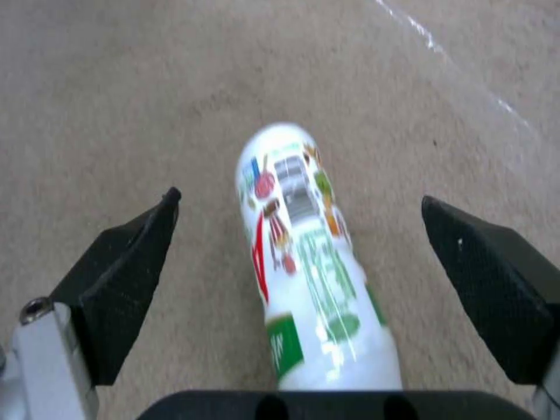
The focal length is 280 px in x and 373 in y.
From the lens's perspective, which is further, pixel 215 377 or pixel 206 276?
pixel 206 276

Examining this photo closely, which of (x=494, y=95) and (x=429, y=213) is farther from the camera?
(x=494, y=95)

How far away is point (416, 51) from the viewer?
0.251 meters

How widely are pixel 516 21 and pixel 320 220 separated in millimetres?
263

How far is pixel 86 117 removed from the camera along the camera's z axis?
234 millimetres

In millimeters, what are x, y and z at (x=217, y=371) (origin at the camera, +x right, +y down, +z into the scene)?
(-35, 65, 157)

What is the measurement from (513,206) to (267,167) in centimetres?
17.9

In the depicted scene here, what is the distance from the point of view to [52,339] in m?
0.063

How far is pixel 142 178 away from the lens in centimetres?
20.9

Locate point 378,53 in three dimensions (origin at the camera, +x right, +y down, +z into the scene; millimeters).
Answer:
(87, -106, 253)

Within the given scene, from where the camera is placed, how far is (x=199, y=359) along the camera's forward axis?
0.159 m

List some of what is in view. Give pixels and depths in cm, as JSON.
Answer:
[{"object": "colourful label", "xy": [303, 246], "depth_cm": 12.6}]

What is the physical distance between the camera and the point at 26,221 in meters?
0.196

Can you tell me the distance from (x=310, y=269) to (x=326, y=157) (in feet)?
0.371

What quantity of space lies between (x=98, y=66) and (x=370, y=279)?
0.271 meters

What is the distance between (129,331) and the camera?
3.40 inches

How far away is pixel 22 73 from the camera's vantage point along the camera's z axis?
0.254 m

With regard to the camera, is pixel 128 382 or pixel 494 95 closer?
pixel 128 382
